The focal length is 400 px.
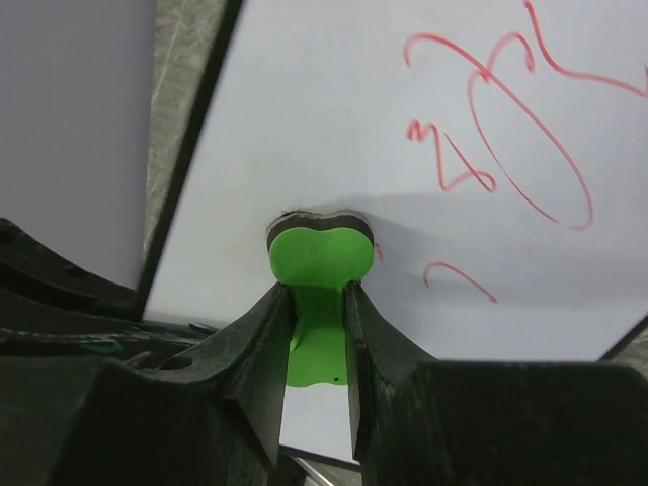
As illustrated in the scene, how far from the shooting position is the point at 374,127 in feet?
0.42

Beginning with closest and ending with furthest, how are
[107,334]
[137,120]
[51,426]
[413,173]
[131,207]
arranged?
[51,426] → [413,173] → [107,334] → [137,120] → [131,207]

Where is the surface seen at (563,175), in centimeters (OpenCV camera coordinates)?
(8.1, -2.3, 13.8)

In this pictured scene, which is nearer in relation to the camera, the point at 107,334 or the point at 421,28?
the point at 421,28

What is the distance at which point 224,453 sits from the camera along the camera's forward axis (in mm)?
63

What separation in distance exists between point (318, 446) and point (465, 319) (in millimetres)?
114

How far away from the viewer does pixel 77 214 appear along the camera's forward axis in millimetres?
526

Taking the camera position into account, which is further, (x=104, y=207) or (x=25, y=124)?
(x=104, y=207)

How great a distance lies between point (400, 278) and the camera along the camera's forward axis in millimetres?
156

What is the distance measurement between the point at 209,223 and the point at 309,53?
0.217 feet

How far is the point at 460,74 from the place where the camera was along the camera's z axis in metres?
0.12

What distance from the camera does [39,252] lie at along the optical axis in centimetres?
17.6

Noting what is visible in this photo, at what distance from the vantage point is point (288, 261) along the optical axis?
0.423ft

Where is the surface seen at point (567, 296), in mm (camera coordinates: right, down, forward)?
(98, 23, 164)

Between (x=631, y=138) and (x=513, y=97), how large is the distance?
0.05 metres

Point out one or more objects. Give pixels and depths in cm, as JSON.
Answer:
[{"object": "green eraser block", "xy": [319, 253], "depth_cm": 12.8}, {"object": "whiteboard", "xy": [304, 122], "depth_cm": 12.4}]

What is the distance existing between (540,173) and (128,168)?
0.55m

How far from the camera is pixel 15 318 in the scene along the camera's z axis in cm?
15.0
